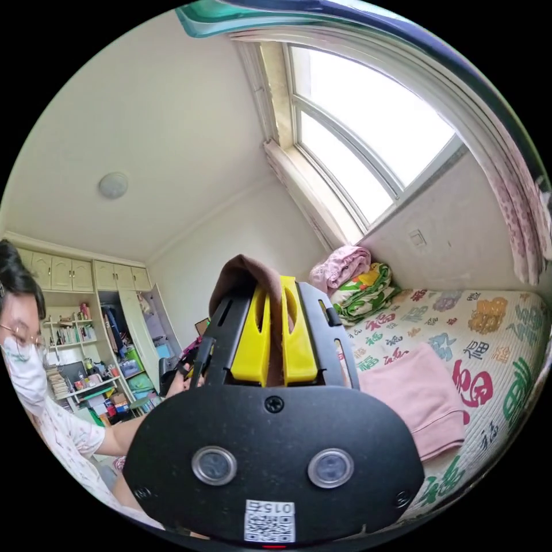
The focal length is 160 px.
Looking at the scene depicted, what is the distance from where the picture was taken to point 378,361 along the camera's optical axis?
847 millimetres

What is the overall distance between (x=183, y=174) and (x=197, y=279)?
2.484 metres

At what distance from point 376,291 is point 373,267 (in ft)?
1.043

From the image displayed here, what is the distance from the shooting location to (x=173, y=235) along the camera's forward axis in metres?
3.926

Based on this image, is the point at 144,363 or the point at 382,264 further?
the point at 144,363

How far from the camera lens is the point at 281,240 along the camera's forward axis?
357.5 centimetres

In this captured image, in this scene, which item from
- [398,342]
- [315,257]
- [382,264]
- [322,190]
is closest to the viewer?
[398,342]

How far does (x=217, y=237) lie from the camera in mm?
3858

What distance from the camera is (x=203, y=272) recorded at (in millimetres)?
3882

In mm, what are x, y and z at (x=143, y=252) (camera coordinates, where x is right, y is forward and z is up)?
(-3728, 3756, 858)

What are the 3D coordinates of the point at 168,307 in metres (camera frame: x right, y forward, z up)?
(-2.963, 4.006, -0.727)

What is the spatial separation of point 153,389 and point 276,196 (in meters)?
5.548

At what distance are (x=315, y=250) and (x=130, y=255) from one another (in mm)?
4920

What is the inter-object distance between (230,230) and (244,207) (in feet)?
2.209

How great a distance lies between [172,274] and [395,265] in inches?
192.91

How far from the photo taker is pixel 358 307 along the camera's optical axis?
164.4 centimetres

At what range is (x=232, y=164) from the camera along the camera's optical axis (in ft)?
9.290

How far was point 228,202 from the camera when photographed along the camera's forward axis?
3.835 m

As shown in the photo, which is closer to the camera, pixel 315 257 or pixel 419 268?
pixel 419 268

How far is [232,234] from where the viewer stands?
149.36 inches

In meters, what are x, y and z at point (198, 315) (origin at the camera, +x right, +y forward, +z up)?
(-1.890, 3.826, -0.857)

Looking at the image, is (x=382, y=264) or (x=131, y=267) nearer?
(x=382, y=264)

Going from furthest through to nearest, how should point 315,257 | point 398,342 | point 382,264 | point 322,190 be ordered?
point 315,257, point 322,190, point 382,264, point 398,342
